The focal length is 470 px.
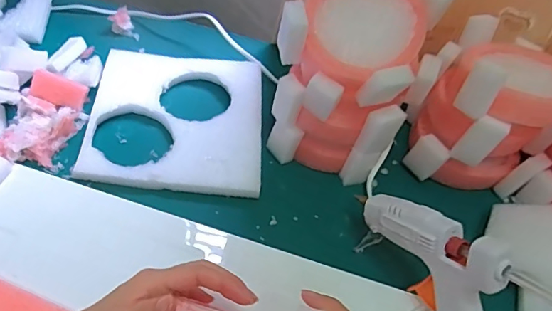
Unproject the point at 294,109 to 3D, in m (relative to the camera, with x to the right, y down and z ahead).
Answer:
(0.013, -0.041, 0.444)

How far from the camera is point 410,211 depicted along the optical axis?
0.373m

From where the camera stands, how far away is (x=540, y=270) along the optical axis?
0.415 m

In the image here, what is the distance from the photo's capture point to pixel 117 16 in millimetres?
566

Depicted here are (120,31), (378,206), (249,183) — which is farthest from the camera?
(120,31)

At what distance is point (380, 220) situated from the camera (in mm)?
399

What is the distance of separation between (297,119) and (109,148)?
0.186 m

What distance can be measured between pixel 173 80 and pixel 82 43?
0.111 metres

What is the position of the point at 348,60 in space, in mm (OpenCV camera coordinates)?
(55, -75, 409)

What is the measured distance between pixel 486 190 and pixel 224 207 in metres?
0.264

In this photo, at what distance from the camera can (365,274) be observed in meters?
0.418

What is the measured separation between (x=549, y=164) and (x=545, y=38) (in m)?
0.129

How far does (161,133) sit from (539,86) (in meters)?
0.344

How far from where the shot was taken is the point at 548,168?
1.611 ft

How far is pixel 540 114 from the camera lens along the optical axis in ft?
1.464

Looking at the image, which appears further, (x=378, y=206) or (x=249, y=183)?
(x=249, y=183)

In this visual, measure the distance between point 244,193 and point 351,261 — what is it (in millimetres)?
114

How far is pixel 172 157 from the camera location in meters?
0.446

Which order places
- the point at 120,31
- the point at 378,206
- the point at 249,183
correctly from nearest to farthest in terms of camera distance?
the point at 378,206 → the point at 249,183 → the point at 120,31

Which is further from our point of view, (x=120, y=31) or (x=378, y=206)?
(x=120, y=31)

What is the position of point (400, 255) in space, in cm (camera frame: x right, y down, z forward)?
(10.6, 9.0, 43.7)

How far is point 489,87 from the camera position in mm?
434
